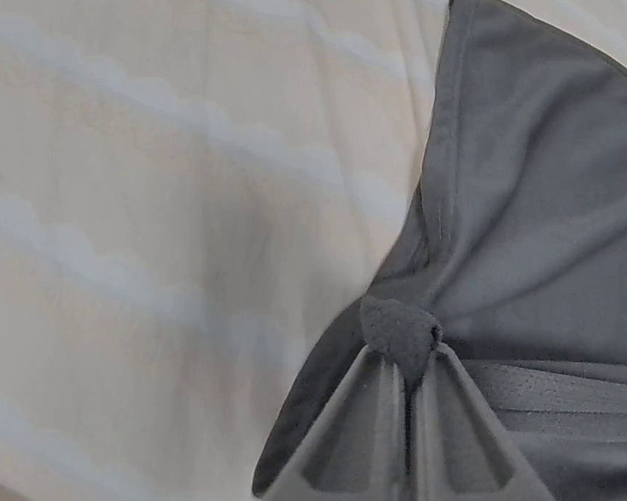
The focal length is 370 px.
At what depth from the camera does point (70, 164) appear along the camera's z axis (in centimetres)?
15.5

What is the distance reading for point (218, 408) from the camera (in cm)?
15.2

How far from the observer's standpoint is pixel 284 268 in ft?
0.536

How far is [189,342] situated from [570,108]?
251mm

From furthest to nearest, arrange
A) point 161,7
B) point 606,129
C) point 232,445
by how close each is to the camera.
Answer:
point 606,129
point 161,7
point 232,445

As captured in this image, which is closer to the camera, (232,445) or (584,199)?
(232,445)

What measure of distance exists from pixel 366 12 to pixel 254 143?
0.107 m

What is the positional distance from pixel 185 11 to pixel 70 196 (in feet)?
0.360

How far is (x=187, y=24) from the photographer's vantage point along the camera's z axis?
0.568 ft

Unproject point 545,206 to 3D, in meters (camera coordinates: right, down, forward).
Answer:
(0.124, -0.019, 0.178)

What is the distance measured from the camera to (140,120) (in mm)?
163

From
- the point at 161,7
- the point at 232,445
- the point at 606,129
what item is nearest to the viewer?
the point at 232,445

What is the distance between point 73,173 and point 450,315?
0.580ft

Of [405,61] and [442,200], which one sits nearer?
[442,200]

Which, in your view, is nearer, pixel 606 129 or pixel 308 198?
pixel 308 198

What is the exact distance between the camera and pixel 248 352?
0.513 feet

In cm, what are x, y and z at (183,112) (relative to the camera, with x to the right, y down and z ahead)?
(-6.2, -6.1, 16.7)

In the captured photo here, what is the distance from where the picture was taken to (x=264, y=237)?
164 mm

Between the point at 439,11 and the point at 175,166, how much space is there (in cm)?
18.3

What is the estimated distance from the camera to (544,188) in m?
0.180

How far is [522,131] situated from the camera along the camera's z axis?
0.593 ft

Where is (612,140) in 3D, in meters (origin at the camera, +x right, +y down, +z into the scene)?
(0.204, -0.067, 0.197)

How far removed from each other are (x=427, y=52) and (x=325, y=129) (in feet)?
0.269
